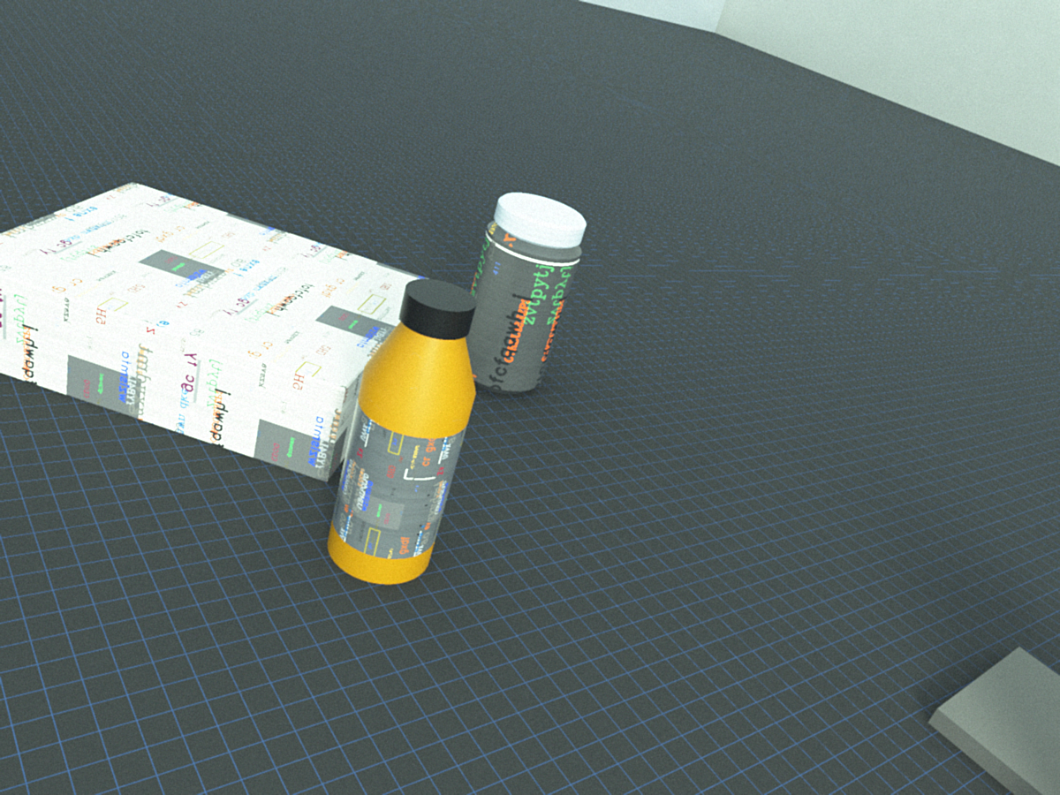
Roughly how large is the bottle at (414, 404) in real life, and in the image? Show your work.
True size ≈ 14.0 cm
Edges: (375, 582), (441, 281)
Size in pixels = √((441 - 375)² + (582 - 281)²) = 308 px
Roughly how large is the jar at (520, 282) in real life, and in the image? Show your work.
True size ≈ 12.8 cm
Edges: (487, 390), (547, 198)
Size in pixels = √((547 - 487)² + (390 - 198)²) = 201 px
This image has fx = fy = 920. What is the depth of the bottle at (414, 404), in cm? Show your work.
Depth = focal length · true size / size in pixels = 920 · 14.0 / 308 = 41.8 cm
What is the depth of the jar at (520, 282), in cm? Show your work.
Depth = focal length · true size / size in pixels = 920 · 12.8 / 201 = 58.6 cm
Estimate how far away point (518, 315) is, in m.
0.575
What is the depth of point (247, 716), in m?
0.338
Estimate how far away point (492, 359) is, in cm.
59.1
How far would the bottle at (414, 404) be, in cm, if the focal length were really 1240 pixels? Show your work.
Depth = focal length · true size / size in pixels = 1240 · 14.0 / 308 = 56.4 cm
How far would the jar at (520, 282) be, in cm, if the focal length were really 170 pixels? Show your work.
Depth = focal length · true size / size in pixels = 170 · 12.8 / 201 = 10.8 cm
